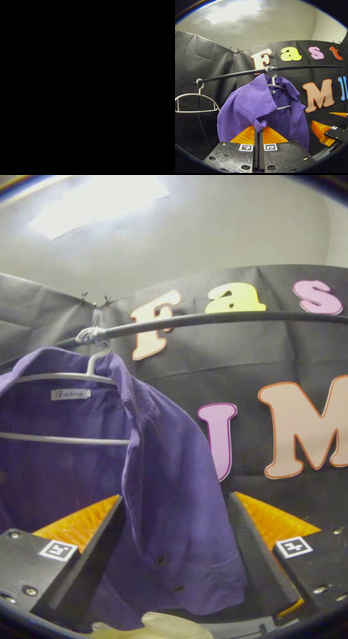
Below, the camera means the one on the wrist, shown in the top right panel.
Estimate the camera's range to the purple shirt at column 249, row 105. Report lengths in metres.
About 0.142 metres
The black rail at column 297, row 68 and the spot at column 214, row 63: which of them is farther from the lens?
The spot at column 214, row 63
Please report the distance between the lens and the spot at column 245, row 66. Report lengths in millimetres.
About 847 millimetres
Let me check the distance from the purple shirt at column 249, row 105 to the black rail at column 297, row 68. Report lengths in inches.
About 10.5 inches
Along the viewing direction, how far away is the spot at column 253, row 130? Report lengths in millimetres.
About 110 millimetres
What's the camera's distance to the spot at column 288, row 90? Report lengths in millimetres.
About 256 millimetres
